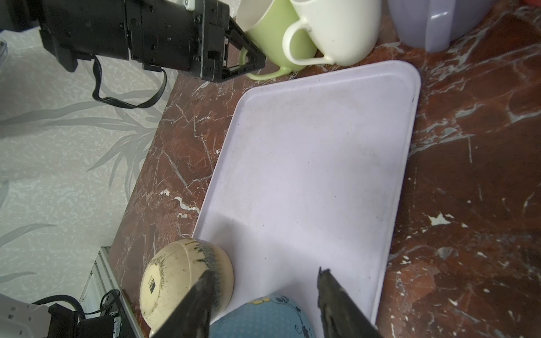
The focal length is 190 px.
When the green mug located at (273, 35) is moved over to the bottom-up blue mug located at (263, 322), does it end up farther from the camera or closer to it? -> closer
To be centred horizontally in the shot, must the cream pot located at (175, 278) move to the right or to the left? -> right
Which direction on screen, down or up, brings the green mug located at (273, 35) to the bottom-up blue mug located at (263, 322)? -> down
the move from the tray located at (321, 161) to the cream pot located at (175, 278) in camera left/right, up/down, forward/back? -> left: 17 cm, down: 12 cm, back: 2 cm
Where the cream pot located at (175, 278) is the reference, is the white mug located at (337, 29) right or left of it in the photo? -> right
